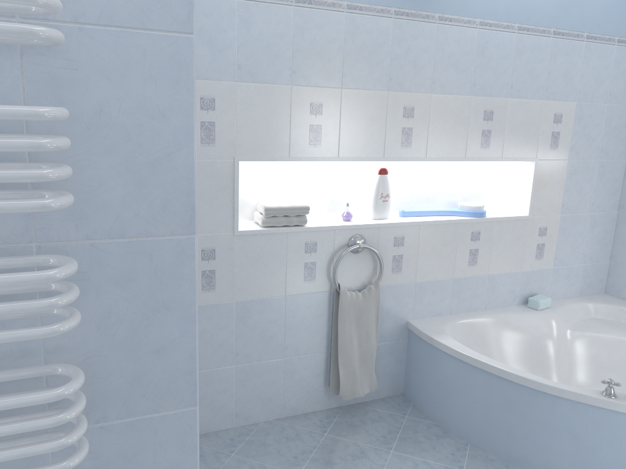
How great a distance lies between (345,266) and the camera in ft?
9.06

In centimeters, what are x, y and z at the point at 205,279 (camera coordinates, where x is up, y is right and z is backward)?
(-21, -49, -248)

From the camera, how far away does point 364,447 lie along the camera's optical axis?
259cm

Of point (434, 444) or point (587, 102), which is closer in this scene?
point (434, 444)

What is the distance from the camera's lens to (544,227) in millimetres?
3259

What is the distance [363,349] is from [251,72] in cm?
149

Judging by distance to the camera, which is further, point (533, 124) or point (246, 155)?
point (533, 124)

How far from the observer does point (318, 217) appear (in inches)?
112

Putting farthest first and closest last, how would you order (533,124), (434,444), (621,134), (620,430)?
(621,134)
(533,124)
(434,444)
(620,430)

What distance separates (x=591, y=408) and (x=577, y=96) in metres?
1.80

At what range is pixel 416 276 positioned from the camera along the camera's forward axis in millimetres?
2954

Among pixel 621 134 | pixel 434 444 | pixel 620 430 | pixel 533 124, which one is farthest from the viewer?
pixel 621 134

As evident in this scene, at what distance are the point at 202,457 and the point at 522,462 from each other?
1454 mm

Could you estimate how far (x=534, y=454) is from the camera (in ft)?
7.96

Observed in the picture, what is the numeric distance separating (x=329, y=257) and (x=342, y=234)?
132 mm

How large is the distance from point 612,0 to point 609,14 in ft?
0.26

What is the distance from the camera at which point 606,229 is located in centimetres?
348

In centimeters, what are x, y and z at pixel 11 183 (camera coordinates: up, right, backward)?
(8, -46, -82)

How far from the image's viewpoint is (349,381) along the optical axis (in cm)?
281

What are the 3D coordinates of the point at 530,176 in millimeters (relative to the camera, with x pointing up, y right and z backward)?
(339, 1264, -3145)

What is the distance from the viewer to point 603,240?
3.49 meters

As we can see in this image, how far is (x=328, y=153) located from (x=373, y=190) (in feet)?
1.26
